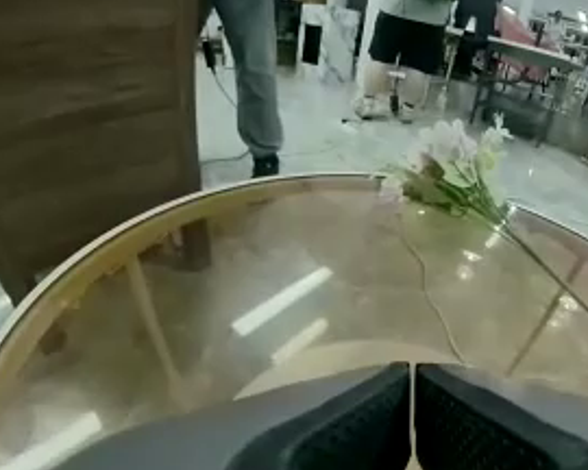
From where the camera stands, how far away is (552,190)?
1.445m

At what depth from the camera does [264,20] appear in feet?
3.161

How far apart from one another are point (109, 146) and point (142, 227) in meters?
0.397

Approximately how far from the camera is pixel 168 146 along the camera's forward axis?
703mm

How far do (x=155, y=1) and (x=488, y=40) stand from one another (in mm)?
2616

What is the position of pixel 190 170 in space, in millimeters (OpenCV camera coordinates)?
(-236, -140, 763)

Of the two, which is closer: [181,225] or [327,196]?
[181,225]

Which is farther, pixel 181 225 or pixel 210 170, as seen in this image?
pixel 210 170

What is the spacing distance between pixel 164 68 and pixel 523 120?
294.7 centimetres

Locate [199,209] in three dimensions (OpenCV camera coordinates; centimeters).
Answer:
(-9.9, -2.5, 35.6)

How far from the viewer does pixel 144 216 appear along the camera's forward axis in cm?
32.9

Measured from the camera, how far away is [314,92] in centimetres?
274.9

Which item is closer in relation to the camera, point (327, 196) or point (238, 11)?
point (327, 196)

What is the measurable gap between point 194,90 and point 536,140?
9.026ft

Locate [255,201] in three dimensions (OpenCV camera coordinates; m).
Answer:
(-0.043, -0.037, 0.381)

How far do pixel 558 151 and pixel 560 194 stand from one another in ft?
3.508

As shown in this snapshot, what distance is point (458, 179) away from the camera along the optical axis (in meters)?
0.307

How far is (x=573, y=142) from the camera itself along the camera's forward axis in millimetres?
2077

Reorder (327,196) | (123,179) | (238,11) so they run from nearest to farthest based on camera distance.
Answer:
(327,196), (123,179), (238,11)

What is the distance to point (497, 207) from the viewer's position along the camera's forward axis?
0.304m

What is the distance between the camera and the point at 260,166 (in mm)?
1255

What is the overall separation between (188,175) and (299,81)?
8.999 ft

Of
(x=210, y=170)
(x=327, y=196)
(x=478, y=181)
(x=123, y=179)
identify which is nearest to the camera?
(x=478, y=181)
